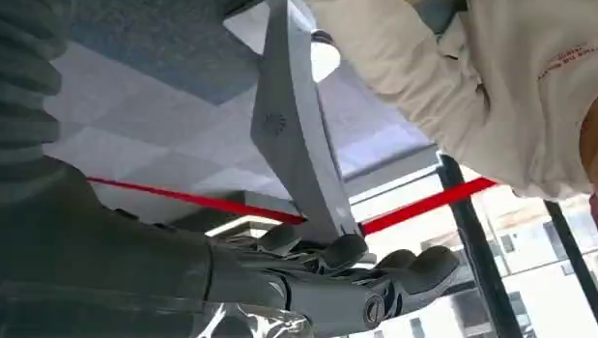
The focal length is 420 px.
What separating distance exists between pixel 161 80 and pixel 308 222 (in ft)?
3.448

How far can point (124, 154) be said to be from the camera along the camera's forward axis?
96.19 inches

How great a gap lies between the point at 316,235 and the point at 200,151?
1.540 m

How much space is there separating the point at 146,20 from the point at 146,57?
211 millimetres

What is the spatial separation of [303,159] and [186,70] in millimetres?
838

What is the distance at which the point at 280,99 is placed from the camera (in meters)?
1.422

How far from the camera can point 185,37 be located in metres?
1.670

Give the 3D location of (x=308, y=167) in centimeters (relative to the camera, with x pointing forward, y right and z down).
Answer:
(130.9, 3.3, -0.5)

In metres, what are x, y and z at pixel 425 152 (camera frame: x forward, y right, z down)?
(3.473, 1.081, -0.144)

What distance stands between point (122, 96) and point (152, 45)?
0.369 meters

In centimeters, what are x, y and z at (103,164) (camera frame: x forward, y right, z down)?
(250.2, -110.2, -2.7)

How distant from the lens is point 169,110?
2.128 meters

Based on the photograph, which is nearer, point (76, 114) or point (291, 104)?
point (291, 104)

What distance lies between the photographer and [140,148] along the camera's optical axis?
7.941 ft

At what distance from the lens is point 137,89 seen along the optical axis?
1.915 m

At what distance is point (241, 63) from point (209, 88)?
0.228 metres

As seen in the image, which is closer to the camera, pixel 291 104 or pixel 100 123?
pixel 291 104

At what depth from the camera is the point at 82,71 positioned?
5.718 ft

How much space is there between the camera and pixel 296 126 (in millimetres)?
1368

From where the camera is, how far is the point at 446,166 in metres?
3.477
